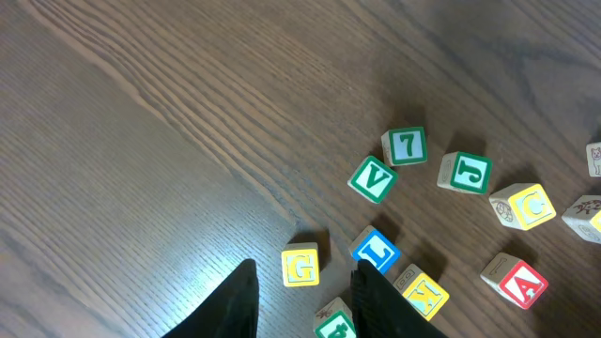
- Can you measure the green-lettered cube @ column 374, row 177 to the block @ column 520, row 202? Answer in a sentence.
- The green-lettered cube @ column 374, row 177 and the block @ column 520, row 202 are 120 mm apart.
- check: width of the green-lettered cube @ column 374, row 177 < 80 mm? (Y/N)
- Y.
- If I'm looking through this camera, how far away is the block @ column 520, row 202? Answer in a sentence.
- The block @ column 520, row 202 appears at a camera distance of 247 mm.
